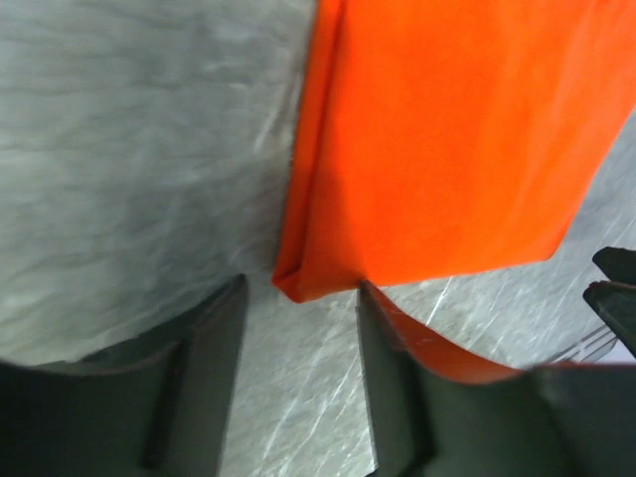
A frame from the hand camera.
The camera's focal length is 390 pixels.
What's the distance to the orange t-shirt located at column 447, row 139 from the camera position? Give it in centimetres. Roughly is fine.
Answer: approximately 17 cm
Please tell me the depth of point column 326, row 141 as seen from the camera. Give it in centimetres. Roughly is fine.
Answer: approximately 14 cm
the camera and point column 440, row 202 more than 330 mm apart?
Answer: no
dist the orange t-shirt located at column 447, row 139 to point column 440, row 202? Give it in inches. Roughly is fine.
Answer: approximately 1 in
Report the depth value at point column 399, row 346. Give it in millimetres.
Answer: approximately 83 mm
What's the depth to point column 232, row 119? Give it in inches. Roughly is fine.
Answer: approximately 5 in
